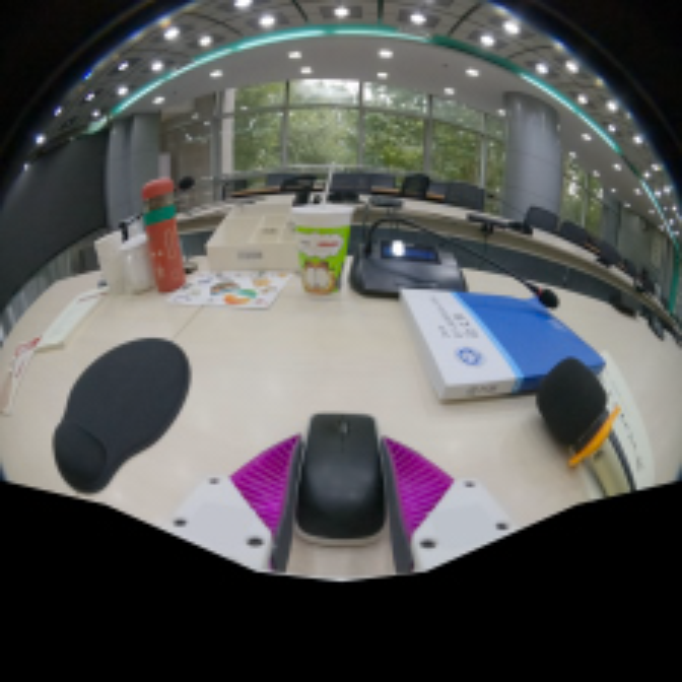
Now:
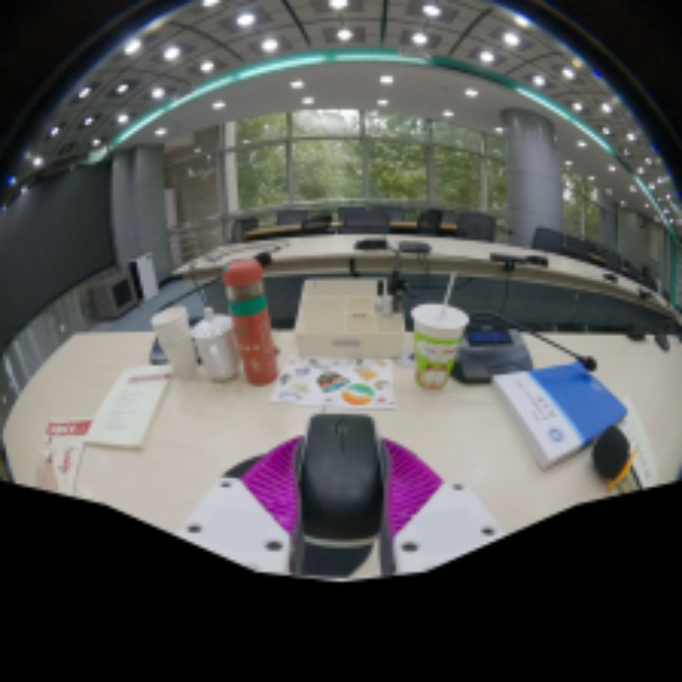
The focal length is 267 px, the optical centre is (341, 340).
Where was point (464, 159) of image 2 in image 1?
[467, 140]
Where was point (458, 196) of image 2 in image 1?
[459, 174]
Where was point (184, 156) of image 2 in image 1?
[180, 122]
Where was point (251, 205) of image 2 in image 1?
[246, 170]
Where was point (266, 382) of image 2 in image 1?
[170, 289]
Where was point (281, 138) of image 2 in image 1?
[279, 105]
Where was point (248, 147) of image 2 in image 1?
[246, 114]
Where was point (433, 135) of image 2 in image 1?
[434, 111]
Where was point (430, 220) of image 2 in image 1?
[417, 186]
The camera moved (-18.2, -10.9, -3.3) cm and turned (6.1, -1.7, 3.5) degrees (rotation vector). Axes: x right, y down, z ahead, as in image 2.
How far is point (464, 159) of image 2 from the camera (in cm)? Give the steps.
Same point in image 1: (467, 140)
Lens distortion: too large to triangulate
Estimated depth ≈ 403.1 cm
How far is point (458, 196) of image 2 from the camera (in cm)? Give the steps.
Same point in image 1: (459, 174)
Lens distortion: too large to triangulate
Estimated depth ≈ 445.5 cm
